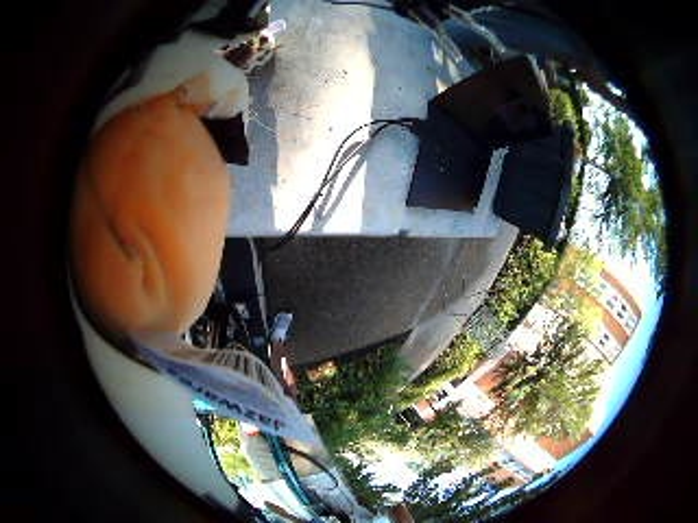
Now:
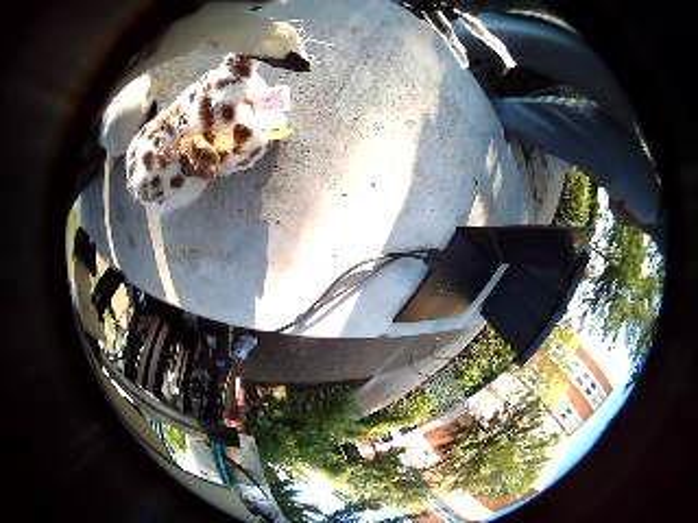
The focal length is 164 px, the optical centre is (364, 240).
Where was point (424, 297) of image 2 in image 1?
[427, 174]
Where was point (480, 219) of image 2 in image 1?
hidden
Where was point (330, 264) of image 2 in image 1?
[329, 138]
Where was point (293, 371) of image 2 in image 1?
[335, 340]
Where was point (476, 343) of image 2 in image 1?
[502, 277]
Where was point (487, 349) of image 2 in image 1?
[514, 281]
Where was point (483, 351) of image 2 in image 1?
[511, 284]
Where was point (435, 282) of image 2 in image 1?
[432, 155]
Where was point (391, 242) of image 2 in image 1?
[376, 113]
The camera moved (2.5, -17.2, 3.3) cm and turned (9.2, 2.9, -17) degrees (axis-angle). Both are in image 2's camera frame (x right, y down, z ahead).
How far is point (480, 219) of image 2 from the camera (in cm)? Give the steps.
Same point in image 1: hidden, so can't triangulate
Depth by eye ≈ 31.9 cm
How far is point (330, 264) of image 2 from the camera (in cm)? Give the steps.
Same point in image 1: (329, 138)
Lens distortion: too large to triangulate
Depth by eye ≈ 22.4 cm
